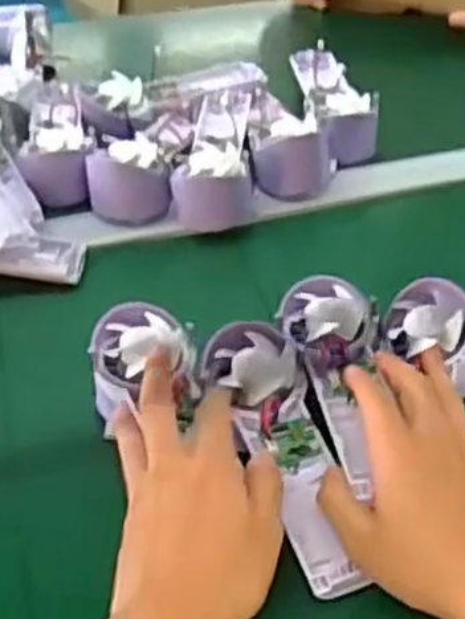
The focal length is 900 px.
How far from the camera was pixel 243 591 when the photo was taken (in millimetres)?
424

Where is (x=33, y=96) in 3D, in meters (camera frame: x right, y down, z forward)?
(-0.170, -0.184, 0.806)

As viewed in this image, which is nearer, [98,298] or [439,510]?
[439,510]

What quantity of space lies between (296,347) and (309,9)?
61.5 cm

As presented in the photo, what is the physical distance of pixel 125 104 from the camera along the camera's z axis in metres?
0.807

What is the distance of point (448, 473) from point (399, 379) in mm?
77

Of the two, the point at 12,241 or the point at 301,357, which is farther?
the point at 12,241

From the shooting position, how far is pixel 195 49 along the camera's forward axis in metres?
2.835

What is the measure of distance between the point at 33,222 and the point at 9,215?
18mm

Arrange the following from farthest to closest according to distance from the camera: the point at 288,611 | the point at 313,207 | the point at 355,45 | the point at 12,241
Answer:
1. the point at 355,45
2. the point at 313,207
3. the point at 12,241
4. the point at 288,611

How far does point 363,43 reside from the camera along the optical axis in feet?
3.481

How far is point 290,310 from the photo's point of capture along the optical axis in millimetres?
587

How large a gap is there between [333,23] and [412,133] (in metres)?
0.166

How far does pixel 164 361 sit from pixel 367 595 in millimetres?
174

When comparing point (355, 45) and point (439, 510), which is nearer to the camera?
point (439, 510)

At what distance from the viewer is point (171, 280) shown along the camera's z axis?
0.729m

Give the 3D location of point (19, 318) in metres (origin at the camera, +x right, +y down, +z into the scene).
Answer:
(-0.150, 0.007, 0.659)

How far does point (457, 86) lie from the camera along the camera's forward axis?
1070mm

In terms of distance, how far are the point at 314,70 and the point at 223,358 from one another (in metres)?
0.401

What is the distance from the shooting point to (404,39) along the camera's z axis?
1062 mm

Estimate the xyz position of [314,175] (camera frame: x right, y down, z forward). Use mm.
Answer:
(69, -110, 743)

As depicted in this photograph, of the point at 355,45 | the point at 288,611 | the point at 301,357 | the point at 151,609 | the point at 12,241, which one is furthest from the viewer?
the point at 355,45

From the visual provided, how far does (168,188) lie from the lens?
0.719 meters
